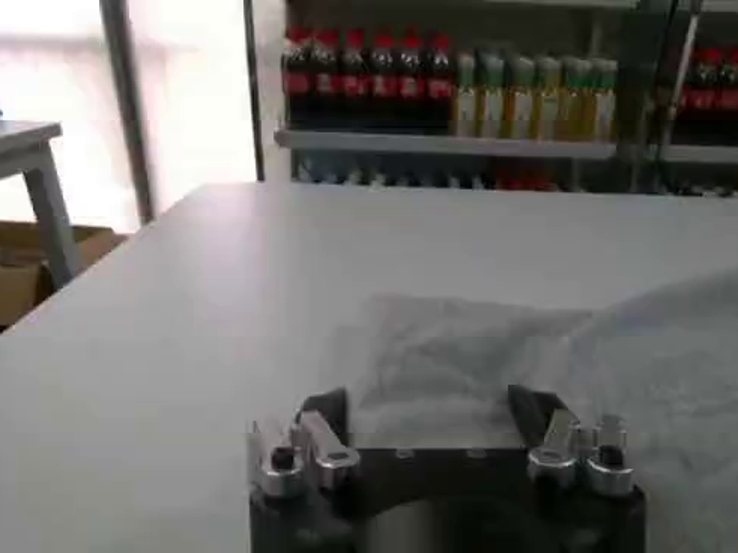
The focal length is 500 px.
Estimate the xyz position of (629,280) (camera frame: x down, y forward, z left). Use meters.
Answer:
(0.003, 0.360, -0.196)

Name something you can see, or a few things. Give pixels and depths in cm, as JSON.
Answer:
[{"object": "shirt", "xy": [702, 376], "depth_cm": 24.6}]

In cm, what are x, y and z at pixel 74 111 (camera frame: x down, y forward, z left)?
(-62.0, 194.1, 110.7)

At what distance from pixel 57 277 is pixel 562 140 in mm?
1226

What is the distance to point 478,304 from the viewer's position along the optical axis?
31.8 cm

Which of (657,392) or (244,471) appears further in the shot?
(657,392)

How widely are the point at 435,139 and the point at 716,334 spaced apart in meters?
1.050

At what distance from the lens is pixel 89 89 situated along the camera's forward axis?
1.903 m

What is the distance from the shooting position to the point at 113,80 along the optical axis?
184.2cm

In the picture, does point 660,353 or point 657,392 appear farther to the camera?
point 660,353

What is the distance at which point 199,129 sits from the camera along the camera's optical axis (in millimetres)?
1923

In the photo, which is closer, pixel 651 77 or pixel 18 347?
pixel 18 347

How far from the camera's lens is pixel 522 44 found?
4.974 ft

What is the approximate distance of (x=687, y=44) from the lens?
41.35 inches

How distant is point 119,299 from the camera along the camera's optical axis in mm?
328

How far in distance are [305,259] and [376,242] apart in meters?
0.067

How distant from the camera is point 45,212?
99.0cm

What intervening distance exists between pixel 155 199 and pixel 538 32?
60.64 inches
